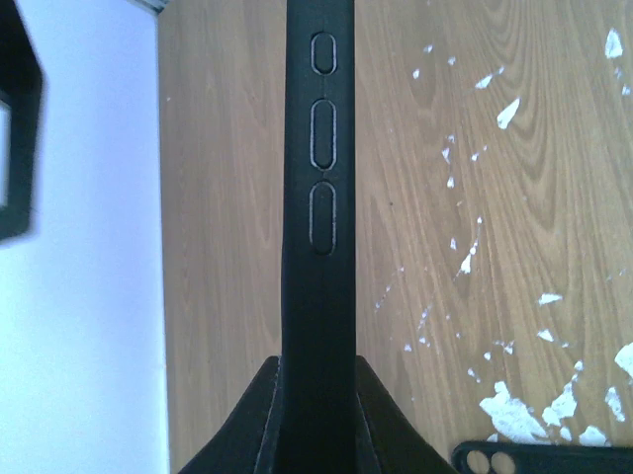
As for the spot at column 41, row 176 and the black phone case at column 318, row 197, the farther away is the spot at column 41, row 176.
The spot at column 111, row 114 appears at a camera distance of 61 centimeters.
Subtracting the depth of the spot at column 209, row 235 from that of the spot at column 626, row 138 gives -27 centimeters.
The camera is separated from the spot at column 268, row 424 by 6 centimeters.
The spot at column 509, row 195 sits 28 centimeters from the camera.
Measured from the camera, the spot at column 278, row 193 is 43 centimeters away.
